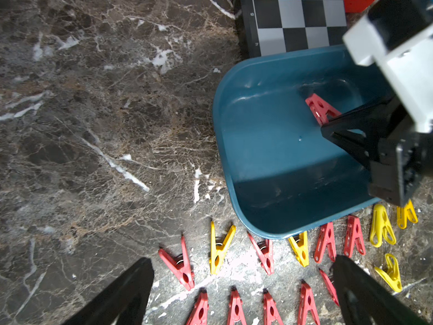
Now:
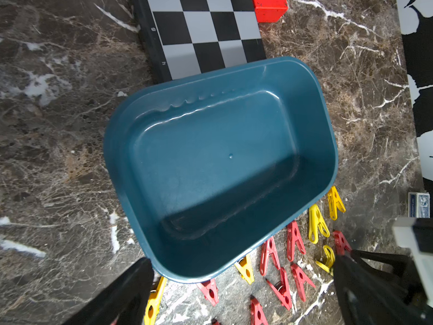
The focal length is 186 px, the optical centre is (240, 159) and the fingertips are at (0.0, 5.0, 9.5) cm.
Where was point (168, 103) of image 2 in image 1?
[255, 78]
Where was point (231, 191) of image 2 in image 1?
[296, 172]
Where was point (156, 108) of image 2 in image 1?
[245, 82]
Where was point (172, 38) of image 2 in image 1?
[266, 23]
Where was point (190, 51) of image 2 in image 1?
[280, 35]
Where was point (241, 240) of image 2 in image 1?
[300, 218]
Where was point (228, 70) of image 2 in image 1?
[312, 51]
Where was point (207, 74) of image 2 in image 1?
[293, 53]
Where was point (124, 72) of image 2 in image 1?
[220, 52]
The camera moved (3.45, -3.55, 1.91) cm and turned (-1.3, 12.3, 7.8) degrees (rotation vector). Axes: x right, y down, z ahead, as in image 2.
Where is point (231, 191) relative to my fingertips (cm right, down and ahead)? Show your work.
Match in image 1: (296, 172)
Lens distortion: small
Corrected for the turn = (296, 172) rotated by (1.3, -12.3, -7.8) degrees = (255, 163)
Shift in y = 163 - 191 = -28 px
Pixels from centre = 163 - 159 = 4 px
Depth = (focal length * move down - pixels from centre * move ahead) / shift = (186 * (-3.55) - 4 * 1.91) / (-28) = (-660.3 - 7.64) / (-28) = -667.94 / (-28) = 23.9 cm
Right of the camera ~ -1.2 cm
Down from the camera ~ 3.8 cm
Offset = (right, down, depth) - fingertips = (-1.2, 3.8, 23.9) - (0.0, 5.0, 9.5) = (-1.2, -1.2, 14.4) cm
Would the fingertips close on that exact spot? no
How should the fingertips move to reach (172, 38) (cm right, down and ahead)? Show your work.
Match in image 1: (266, 23)
Lens distortion: small
Corrected for the turn = (266, 23) rotated by (1.3, -12.3, -7.8) degrees = (207, 16)
Shift in x = 207 - 172 = 35 px
Pixels from centre = 207 - 240 = -33 px
Depth = (focal length * move right - pixels from centre * move ahead) / shift = (186 * 3.45 - (-33) * 1.91) / 35 = (641.7 - (-63.03)) / 35 = 704.73 / 35 = 20.1 cm
Right of the camera ~ -7.3 cm
Down from the camera ~ -12.2 cm
Offset = (right, down, depth) - fingertips = (-7.3, -12.2, 20.1) - (0.0, 5.0, 9.5) = (-7.3, -17.2, 10.6) cm
Would the fingertips close on that exact spot? no
